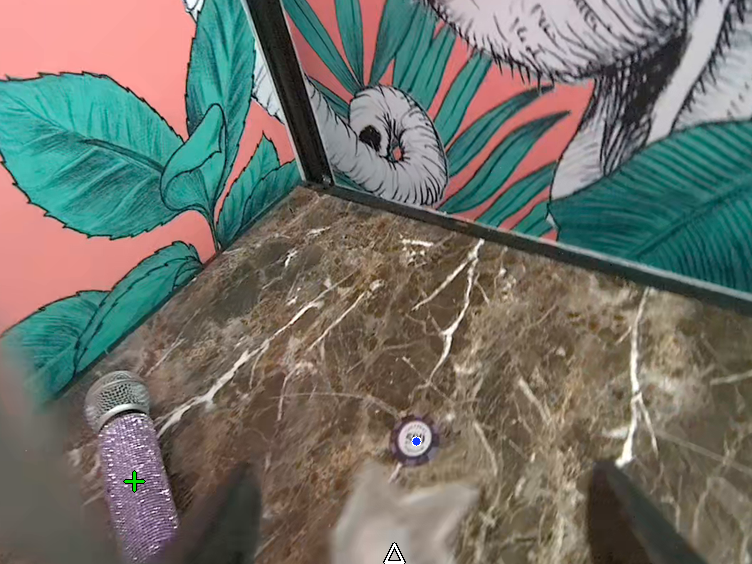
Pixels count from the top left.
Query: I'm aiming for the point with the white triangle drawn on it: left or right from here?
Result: left
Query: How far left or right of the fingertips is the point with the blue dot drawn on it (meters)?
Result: 0.004 left
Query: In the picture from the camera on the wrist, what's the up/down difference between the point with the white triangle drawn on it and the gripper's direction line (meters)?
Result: 0.253 down
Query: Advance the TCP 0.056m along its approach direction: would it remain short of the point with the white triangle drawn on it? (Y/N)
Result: Y
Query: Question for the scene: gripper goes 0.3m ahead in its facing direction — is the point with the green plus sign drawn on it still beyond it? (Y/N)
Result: N
